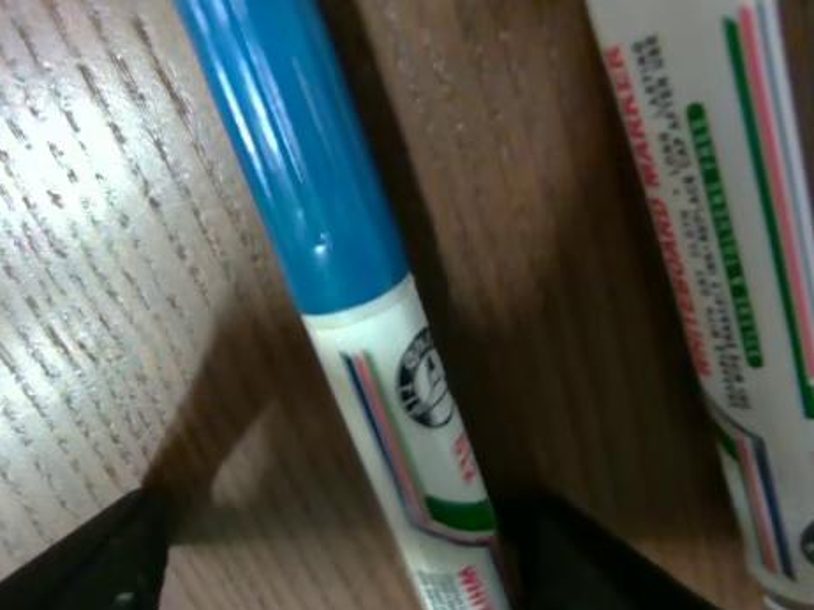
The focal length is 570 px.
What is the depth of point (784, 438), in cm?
7.4
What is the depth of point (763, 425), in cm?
7.4
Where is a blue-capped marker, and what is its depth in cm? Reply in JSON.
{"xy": [277, 87], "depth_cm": 6.0}
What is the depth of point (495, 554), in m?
0.084
